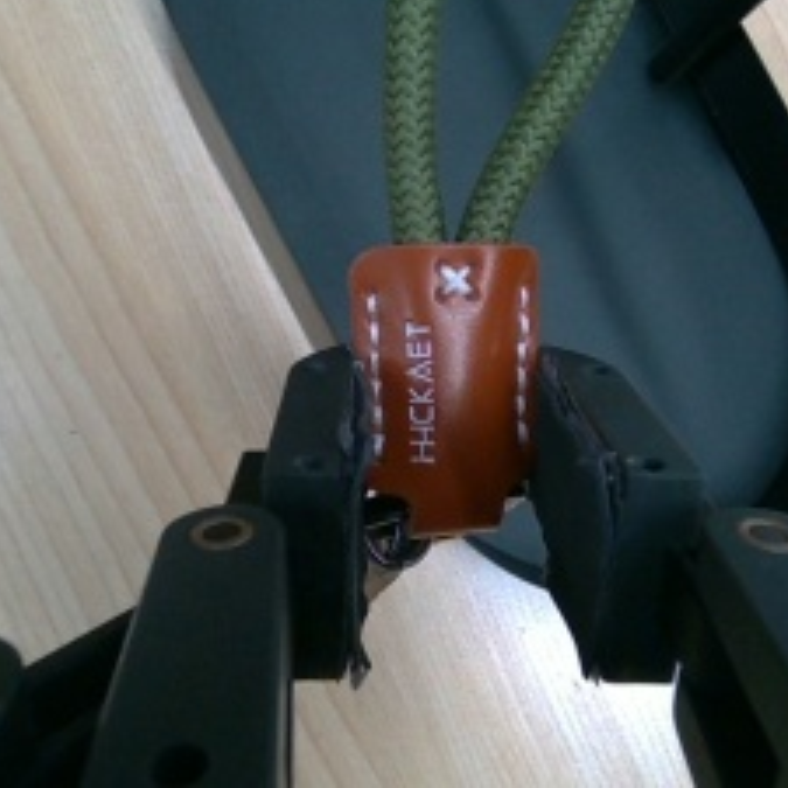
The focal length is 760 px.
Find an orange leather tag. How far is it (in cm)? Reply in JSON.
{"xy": [443, 313], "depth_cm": 9.5}
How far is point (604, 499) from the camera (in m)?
0.076
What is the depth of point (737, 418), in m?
0.256
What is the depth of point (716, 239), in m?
0.258
